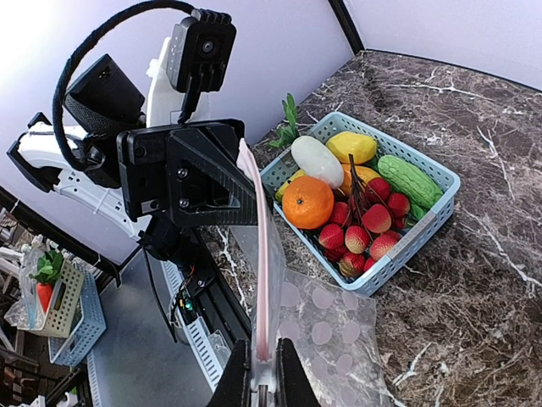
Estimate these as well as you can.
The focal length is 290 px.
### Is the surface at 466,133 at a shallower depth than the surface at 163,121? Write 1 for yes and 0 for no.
0

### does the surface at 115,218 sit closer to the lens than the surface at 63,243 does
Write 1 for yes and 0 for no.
1

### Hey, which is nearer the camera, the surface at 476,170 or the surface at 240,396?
the surface at 240,396

